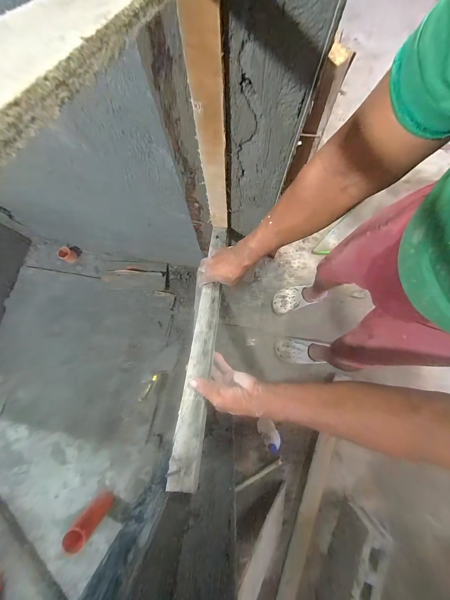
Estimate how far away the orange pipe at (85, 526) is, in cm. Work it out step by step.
Edges: (111, 491), (65, 551)
Physical span ≈ 29.2 cm
Span in pixels = √((111 - 65)² + (551 - 491)²) = 76 px
Focal length ≈ 240 px
Distance = focal length · physical span / span in pixels = 240 · 29.2 / 76 = 92.2 cm
